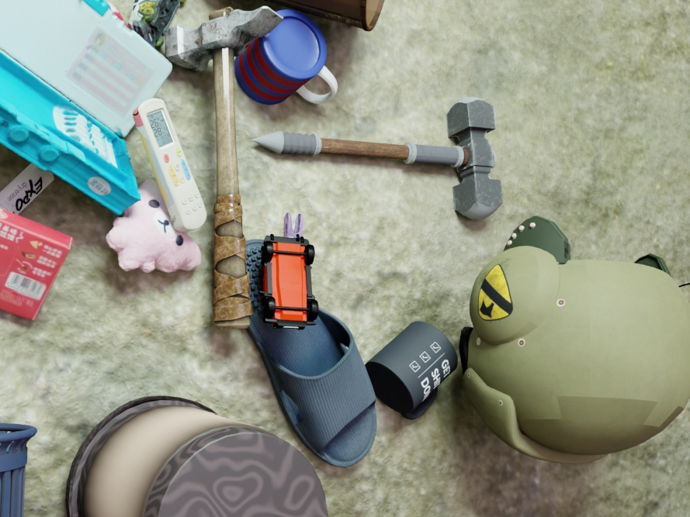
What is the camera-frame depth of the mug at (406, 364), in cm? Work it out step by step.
Opposite edges: (380, 400), (445, 335)
Real size parallel to the image plane ≈ 10.3 cm
Apparent size = √((445 - 380)² + (400 - 335)²) = 92 px
Focal length ≈ 710 px
Depth = focal length × real size / apparent size = 710 × 10.3 / 92 = 79.5 cm
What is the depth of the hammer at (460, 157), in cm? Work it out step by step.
Opposite edges: (259, 144), (491, 105)
Real size parallel to the image plane ≈ 27.5 cm
Apparent size = √((491 - 259)² + (144 - 105)²) = 235 px
Depth = focal length × real size / apparent size = 710 × 27.5 / 235 = 83.1 cm
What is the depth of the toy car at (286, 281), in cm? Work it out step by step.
Opposite edges: (288, 236), (292, 328)
Real size parallel to the image plane ≈ 8.9 cm
Apparent size = √((292 - 288)² + (328 - 236)²) = 92 px
Depth = focal length × real size / apparent size = 710 × 8.9 / 92 = 68.7 cm
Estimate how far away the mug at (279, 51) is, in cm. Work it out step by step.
Opposite edges: (235, 76), (334, 76)
Real size parallel to the image plane ≈ 10.7 cm
Apparent size = 334 - 235 = 99 px
Depth = focal length × real size / apparent size = 710 × 10.7 / 99 = 76.7 cm
